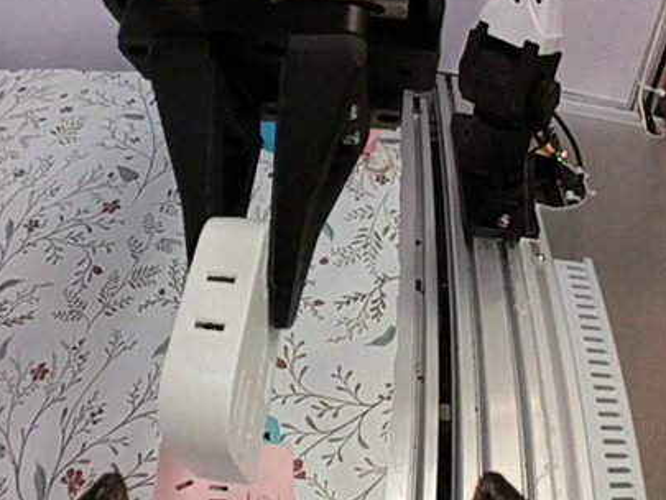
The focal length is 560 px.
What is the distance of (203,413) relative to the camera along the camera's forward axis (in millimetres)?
113

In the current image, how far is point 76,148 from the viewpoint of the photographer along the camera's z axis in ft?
1.767

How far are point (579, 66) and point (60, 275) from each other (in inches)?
25.78

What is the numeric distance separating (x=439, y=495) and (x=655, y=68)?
61.4cm

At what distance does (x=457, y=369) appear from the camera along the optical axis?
38.0cm

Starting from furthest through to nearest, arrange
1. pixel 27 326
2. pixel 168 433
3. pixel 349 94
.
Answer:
pixel 27 326, pixel 349 94, pixel 168 433

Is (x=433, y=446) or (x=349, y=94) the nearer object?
(x=349, y=94)

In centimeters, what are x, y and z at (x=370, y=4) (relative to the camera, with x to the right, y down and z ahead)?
(1.1, -6.7, 14.3)

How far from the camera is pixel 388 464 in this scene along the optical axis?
1.068 feet

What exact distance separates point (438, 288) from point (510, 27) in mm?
221

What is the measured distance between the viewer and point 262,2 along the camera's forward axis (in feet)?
0.451

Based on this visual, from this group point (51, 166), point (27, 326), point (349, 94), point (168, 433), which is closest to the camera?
point (168, 433)

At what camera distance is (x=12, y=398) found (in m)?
0.328

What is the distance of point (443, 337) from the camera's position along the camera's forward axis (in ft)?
1.355

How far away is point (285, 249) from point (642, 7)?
676 millimetres

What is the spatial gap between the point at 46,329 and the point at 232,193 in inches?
11.24

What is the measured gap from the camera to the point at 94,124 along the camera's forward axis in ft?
1.888

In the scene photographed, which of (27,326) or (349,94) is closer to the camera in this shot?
(349,94)

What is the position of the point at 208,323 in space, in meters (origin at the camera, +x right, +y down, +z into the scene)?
(-0.028, 0.017, 0.123)

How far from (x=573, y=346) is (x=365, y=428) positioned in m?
0.173

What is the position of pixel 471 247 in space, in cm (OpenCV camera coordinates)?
(11.8, -0.1, 47.2)

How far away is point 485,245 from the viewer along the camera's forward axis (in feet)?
1.546

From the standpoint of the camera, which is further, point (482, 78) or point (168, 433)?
point (482, 78)
